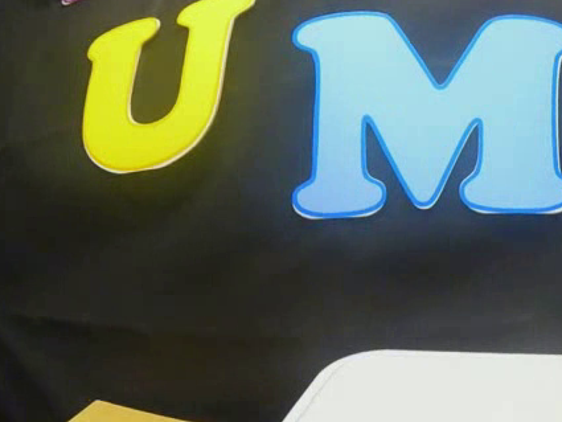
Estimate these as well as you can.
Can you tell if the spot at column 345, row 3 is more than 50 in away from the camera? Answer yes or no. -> no
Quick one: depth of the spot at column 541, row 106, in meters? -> 0.430 m.
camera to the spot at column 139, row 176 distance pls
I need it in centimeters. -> Maybe 62.6 cm.
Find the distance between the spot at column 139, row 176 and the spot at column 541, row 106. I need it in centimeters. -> Straight line: 56.4 cm.
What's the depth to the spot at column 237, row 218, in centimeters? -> I'd say 56.8 cm.
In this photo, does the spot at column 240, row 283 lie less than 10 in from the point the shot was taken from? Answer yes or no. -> no
